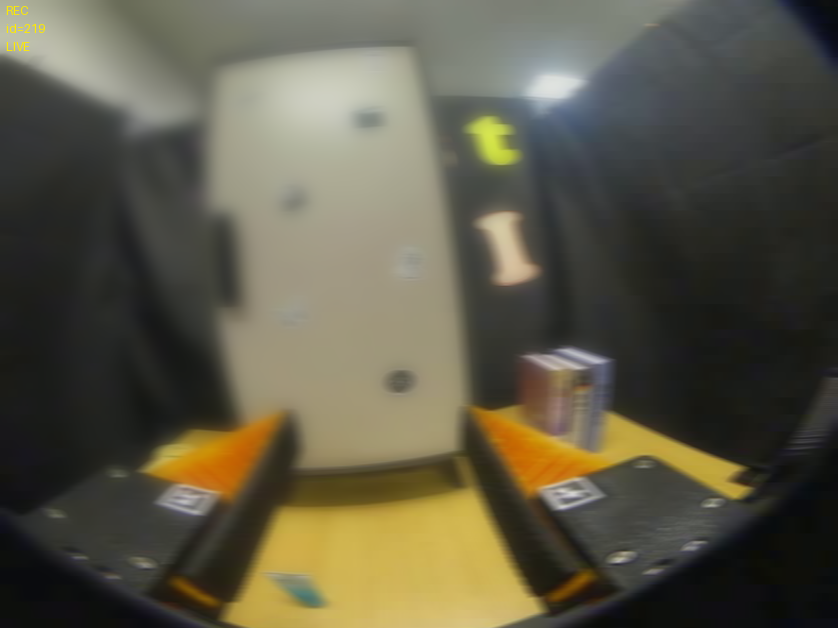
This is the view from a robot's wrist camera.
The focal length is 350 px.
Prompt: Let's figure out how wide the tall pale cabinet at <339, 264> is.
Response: ~32.6 centimetres.

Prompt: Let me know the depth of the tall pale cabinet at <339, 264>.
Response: ~45.5 centimetres.

